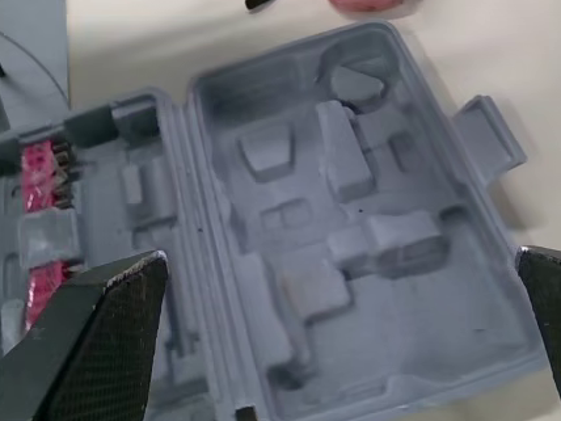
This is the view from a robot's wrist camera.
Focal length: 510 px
depth of the spot at pixel <247, 307>	230 millimeters
depth of the spot at pixel <285, 144>	282 millimeters
depth of the spot at pixel <127, 384>	78 millimeters
depth of the spot at pixel <101, 155>	292 millimeters
